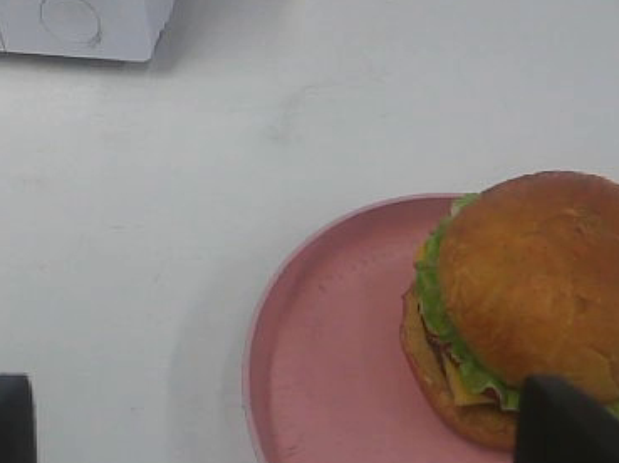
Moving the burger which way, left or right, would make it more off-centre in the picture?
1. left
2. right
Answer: 2
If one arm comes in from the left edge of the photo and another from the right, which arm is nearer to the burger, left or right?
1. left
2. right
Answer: 2
